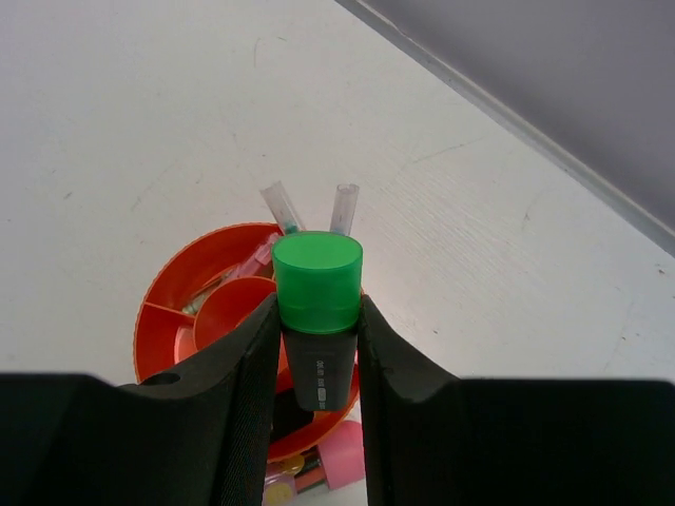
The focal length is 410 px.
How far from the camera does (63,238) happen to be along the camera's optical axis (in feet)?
1.21

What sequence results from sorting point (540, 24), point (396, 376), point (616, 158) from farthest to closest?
point (616, 158) → point (540, 24) → point (396, 376)

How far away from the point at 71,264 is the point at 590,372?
462 mm

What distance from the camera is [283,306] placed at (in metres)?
0.13

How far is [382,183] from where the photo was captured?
0.40 meters

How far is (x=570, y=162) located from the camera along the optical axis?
16.30 inches

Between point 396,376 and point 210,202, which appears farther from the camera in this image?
point 210,202

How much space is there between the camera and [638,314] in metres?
0.37

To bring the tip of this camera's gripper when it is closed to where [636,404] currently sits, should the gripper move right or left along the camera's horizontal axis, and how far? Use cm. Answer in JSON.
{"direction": "right", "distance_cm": 3.0}

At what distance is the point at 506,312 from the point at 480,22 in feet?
0.89

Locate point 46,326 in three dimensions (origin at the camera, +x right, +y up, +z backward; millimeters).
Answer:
(-245, -56, -343)

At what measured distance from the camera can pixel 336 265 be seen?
116 mm

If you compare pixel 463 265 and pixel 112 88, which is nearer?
pixel 463 265

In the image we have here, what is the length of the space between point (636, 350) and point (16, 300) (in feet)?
1.77

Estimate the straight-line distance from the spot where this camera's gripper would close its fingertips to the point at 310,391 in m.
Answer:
0.03

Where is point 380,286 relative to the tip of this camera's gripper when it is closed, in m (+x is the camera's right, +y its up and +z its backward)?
(0.044, -0.007, -0.217)

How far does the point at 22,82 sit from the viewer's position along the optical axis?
41.4 centimetres

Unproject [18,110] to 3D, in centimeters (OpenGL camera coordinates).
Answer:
(-31.6, 14.8, -40.4)

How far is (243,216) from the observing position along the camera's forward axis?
0.38m

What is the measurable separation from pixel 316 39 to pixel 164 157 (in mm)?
209

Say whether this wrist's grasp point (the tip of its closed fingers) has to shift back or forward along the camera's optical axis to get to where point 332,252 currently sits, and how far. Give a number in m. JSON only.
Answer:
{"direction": "back", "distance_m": 0.028}

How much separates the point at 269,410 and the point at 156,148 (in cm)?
36.4

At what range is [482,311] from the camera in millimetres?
364

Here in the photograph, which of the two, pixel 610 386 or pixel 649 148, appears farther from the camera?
pixel 649 148

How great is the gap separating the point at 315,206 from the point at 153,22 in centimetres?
28.1

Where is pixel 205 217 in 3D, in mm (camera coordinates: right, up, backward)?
(-122, 38, -379)

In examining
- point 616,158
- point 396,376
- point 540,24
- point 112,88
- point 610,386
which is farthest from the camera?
point 112,88
